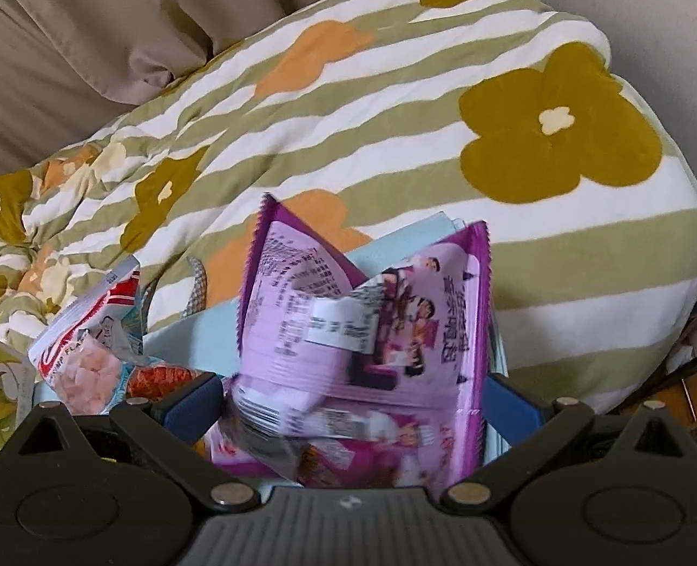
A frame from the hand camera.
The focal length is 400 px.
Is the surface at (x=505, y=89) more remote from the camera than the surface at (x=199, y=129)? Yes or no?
No
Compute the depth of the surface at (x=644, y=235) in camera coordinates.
13.7 inches
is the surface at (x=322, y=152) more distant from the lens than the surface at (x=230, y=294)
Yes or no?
Yes
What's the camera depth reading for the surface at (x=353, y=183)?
21.4 inches
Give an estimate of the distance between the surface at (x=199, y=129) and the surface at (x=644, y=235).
32.9 inches
